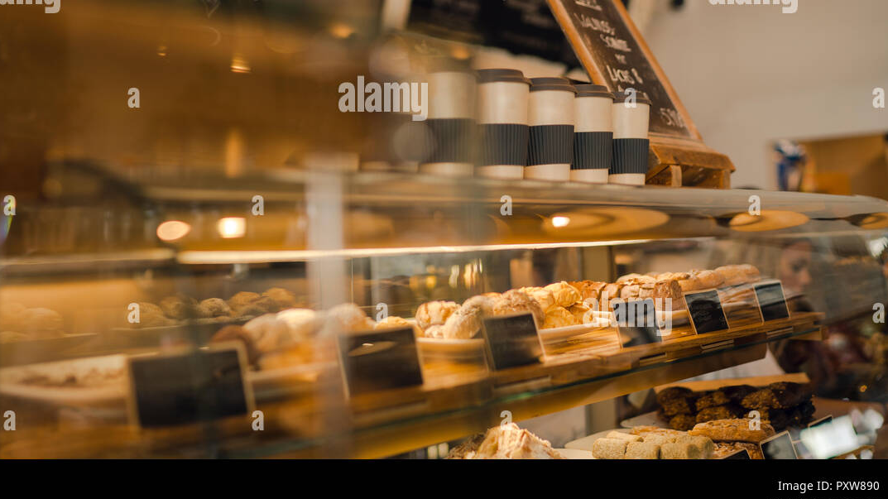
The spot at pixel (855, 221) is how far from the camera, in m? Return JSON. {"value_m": 1.654}
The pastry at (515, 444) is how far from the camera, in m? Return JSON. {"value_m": 1.246}
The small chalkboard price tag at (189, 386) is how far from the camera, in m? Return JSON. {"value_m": 0.916}
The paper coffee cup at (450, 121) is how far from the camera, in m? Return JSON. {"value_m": 1.228}
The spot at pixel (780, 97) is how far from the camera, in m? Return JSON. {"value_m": 3.769}
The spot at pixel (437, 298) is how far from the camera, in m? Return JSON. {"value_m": 1.199}
